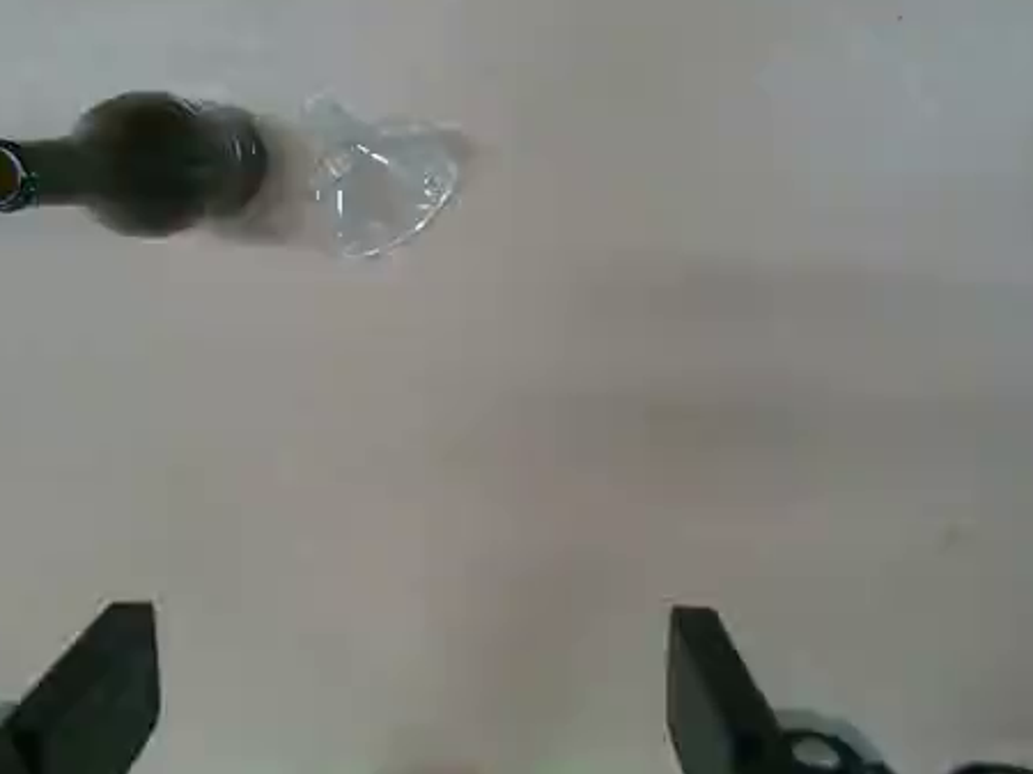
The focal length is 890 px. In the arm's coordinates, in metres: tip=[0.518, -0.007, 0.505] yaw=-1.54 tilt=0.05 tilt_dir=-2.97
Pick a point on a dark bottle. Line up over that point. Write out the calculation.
Dark bottle: pixel (157, 164)
Spot straight below the gripper: (461, 283)
Gap right in the image ≈ -0.162 m
Gap up in the image ≈ 0.084 m
Image right, in the arm's axes = (cos(yaw), sin(yaw)) = (cos(-1.54), sin(-1.54)) = (0.031, -1.000)
Image up, in the arm's axes = (-sin(yaw), cos(yaw)) = (1.000, 0.031)
Move = gap right × image right + gap up × image up = -0.162 × (0.031, -1.000) + 0.084 × (1.000, 0.031) = (0.079, 0.165) m
Target = tip + move = (0.518, -0.007) + (0.079, 0.165) = (0.597, 0.158) m
Length of the move = √(0.079² + 0.165²) = 0.183 m
Lined up already (within 0.02 m)? 0.183 ≥ 0.02, so no
